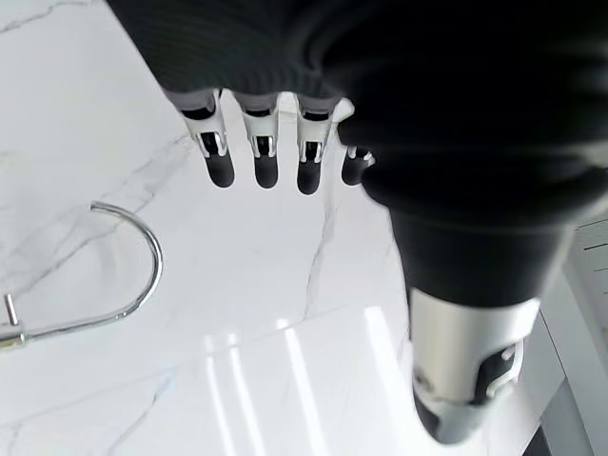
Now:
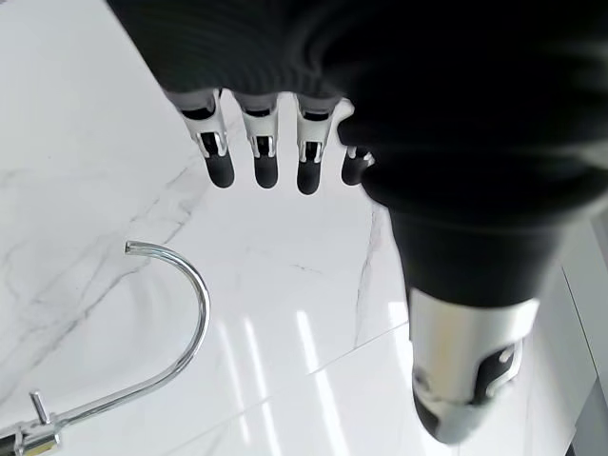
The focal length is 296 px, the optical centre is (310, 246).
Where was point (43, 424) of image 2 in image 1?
[12, 324]
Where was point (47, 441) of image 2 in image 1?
[13, 338]
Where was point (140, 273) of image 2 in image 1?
[107, 238]
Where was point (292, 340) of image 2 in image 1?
[243, 308]
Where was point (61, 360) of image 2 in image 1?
[32, 301]
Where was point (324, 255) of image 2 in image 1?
[278, 239]
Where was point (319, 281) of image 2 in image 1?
[271, 260]
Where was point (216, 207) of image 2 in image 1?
[179, 190]
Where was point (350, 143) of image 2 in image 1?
on the gripper
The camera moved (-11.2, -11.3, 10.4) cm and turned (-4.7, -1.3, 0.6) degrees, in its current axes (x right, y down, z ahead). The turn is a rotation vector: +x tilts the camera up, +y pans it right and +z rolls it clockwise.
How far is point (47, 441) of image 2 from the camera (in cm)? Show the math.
In image 1: (13, 338)
Lens distortion: small
With the camera's turn undone = (13, 338) rotated by (4.7, 1.3, -0.6) degrees = (33, 313)
Disparity in y = 313 - 441 = -128 px
Pixels from centre = 313 - 246 = 67 px
Depth = (focal length * move down - pixels from centre * move ahead) / disparity = (296 * (-11.3) - 67 * 10.4) / (-128) = (-3344.8 - 696.8) / (-128) = -4041.6 / (-128) = 31.6 cm
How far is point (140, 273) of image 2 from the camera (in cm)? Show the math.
In image 1: (107, 238)
Lens distortion: small
With the camera's turn undone = (107, 238) rotated by (4.7, 1.3, -0.6) degrees = (115, 216)
Disparity in y = 216 - 273 = -57 px
Pixels from centre = 216 - 246 = -30 px
Depth = (focal length * move down - pixels from centre * move ahead) / disparity = (296 * (-11.3) - (-30) * 10.4) / (-57) = (-3344.8 - (-312)) / (-57) = -3032.8 / (-57) = 53.2 cm
